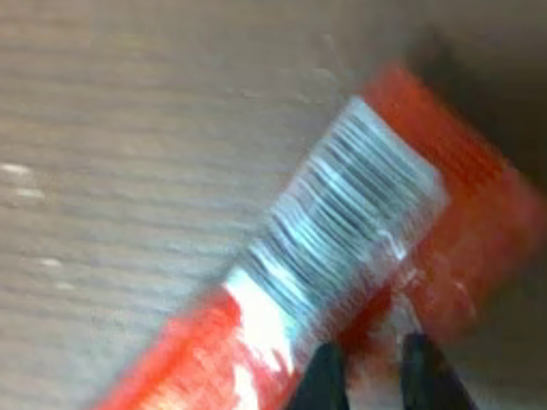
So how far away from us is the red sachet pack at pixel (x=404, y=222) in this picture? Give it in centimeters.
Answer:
10.2cm
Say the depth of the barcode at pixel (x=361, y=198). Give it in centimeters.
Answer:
10.3cm
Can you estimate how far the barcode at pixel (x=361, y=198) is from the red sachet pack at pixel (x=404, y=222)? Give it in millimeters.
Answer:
7mm
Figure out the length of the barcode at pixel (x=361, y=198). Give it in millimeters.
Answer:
32mm
